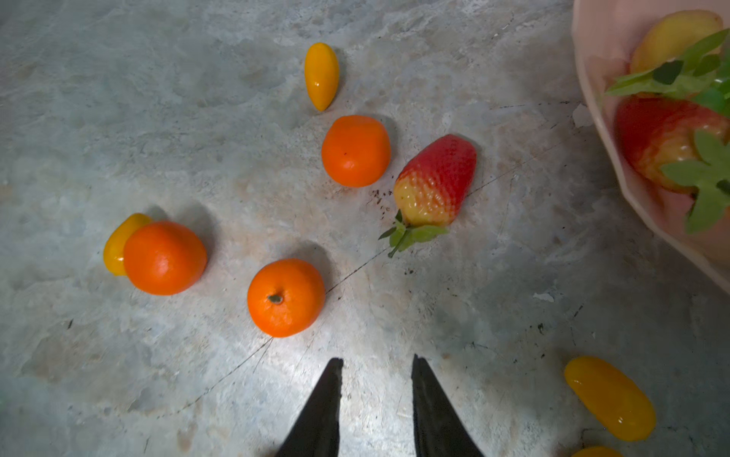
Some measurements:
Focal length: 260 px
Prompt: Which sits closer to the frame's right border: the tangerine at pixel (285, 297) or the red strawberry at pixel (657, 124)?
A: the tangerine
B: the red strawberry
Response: B

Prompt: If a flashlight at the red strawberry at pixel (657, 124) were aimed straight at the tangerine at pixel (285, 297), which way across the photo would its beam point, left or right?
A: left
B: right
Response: A

